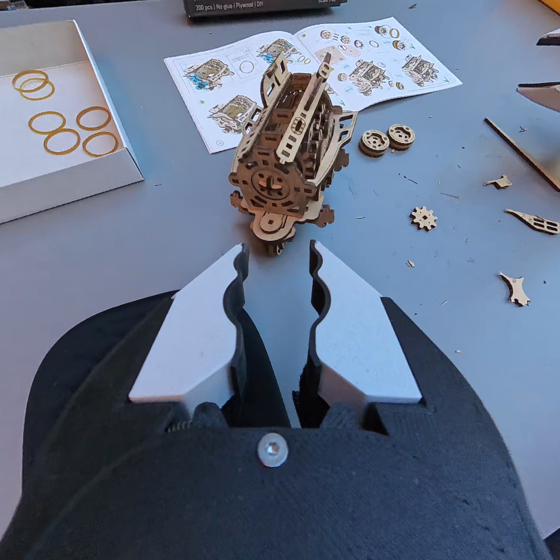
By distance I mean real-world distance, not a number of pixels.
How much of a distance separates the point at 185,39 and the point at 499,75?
0.374 metres

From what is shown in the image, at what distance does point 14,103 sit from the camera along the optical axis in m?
0.224

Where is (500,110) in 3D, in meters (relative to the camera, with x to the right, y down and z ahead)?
(0.246, -0.190, 0.281)

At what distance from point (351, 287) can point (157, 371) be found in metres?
0.069

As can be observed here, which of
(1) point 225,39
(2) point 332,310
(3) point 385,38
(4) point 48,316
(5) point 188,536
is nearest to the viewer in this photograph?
(5) point 188,536

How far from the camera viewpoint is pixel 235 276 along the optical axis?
0.344ft

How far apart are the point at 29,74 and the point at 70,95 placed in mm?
50

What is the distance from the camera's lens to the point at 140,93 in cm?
24.3

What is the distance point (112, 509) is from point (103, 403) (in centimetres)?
2.5

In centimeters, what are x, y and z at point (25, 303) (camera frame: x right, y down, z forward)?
(-16.4, 1.4, 16.9)

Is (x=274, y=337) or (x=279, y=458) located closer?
(x=279, y=458)

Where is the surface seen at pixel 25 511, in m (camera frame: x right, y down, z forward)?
(-0.045, 0.041, 0.048)

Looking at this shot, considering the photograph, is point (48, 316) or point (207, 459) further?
point (48, 316)

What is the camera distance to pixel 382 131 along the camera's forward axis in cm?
25.3

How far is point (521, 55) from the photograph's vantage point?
1.067ft

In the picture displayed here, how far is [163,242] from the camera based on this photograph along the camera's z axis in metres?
0.192

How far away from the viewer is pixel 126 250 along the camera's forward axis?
18.7 centimetres

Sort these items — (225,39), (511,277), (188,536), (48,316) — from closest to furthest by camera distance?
(188,536) → (48,316) → (511,277) → (225,39)

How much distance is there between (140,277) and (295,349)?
0.384ft

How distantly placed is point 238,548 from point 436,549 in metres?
0.030

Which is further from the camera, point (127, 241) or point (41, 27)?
point (41, 27)

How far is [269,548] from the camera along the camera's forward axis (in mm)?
41

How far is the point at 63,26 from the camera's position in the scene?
22.3 centimetres
